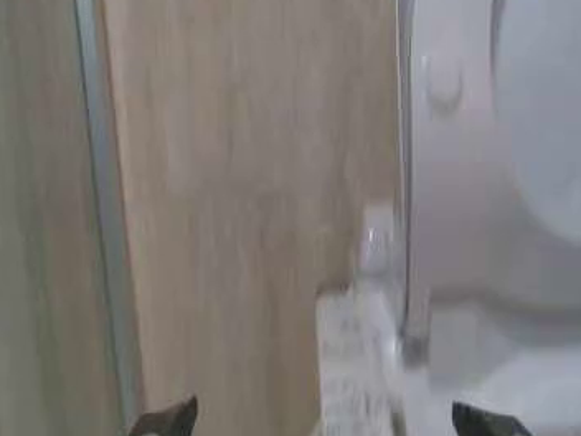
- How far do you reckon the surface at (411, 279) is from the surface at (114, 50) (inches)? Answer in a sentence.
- The distance from the surface at (411, 279) to the surface at (114, 50) is 21.2 inches.
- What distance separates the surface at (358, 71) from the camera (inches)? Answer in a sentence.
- Seen from the camera, the surface at (358, 71) lies at a depth of 31.8 inches.
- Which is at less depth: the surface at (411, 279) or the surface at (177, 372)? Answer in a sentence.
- Of the two, the surface at (411, 279) and the surface at (177, 372), the one nearest the camera is the surface at (411, 279).
